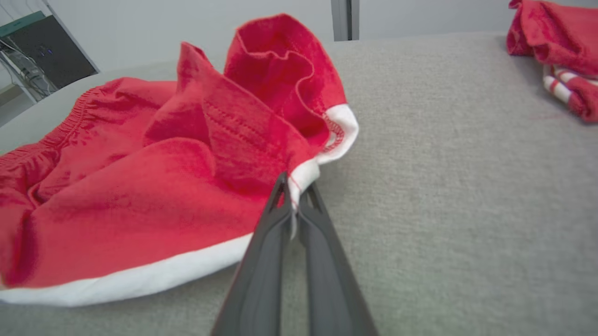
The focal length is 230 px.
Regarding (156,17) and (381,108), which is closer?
(381,108)

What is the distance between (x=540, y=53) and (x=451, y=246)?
0.181 metres

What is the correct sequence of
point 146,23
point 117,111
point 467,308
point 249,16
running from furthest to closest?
1. point 146,23
2. point 249,16
3. point 117,111
4. point 467,308

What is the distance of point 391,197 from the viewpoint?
0.418 feet

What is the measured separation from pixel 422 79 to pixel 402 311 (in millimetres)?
186

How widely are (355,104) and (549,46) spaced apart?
0.145 metres

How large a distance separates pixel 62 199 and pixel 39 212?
0.021 metres

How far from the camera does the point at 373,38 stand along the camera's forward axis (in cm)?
55.9

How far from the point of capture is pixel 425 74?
20.6cm

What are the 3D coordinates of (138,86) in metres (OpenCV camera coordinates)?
(-0.147, -0.072, 0.209)

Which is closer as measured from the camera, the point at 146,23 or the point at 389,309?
the point at 389,309

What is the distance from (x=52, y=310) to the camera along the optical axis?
12.3 cm

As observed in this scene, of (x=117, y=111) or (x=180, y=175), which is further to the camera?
(x=117, y=111)

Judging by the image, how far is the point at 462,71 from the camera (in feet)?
0.657

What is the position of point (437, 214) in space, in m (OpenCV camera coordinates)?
(0.072, 0.025, 0.117)

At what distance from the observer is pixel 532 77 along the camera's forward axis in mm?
179

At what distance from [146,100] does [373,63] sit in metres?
0.223

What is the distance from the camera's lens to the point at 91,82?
424mm

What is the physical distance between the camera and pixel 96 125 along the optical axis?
0.205m

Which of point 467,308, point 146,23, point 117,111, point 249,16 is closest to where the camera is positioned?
point 467,308

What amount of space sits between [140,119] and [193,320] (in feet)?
0.580

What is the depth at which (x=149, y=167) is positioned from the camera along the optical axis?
13.8 cm

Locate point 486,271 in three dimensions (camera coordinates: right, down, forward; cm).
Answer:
(8.2, 4.7, 9.7)
